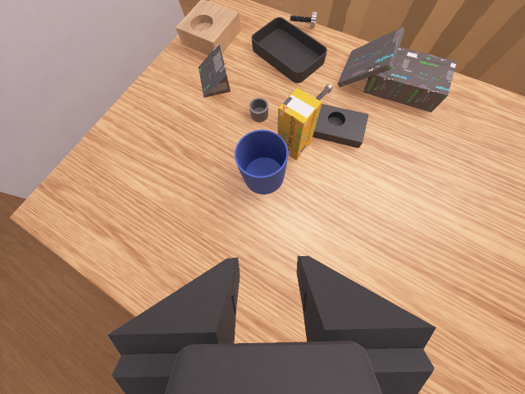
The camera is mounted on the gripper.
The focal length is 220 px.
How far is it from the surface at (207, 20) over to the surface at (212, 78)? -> roughly 5.2 inches
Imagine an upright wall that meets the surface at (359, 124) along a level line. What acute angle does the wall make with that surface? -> roughly 90 degrees
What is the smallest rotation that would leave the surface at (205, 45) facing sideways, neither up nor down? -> roughly 0 degrees
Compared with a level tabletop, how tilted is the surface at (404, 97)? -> roughly 90 degrees
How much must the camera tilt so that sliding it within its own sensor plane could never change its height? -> roughly 18 degrees
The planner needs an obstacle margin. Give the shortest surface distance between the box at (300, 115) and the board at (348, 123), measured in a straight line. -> roughly 0.3 inches
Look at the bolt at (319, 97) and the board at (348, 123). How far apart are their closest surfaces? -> roughly 0.4 inches
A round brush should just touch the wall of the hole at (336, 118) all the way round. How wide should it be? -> roughly 1.0 inches
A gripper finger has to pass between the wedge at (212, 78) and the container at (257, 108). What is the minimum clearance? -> roughly 2.2 inches
